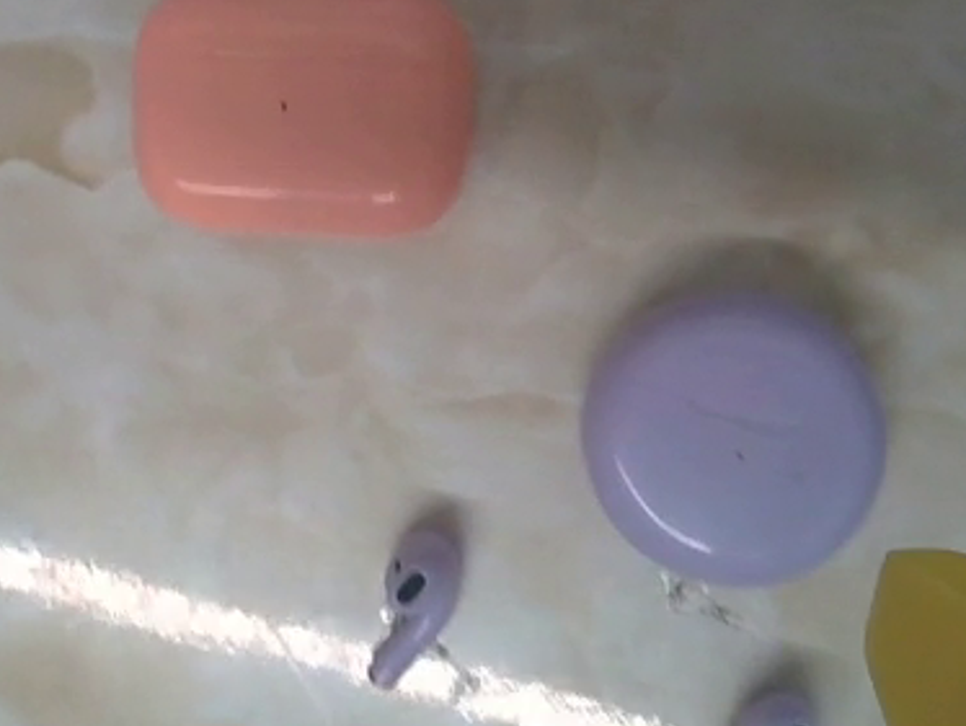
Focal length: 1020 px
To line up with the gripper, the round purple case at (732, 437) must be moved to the left in this image.
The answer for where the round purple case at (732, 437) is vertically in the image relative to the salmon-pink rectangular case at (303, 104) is down.
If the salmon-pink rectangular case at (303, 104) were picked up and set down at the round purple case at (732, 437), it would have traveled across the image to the right.
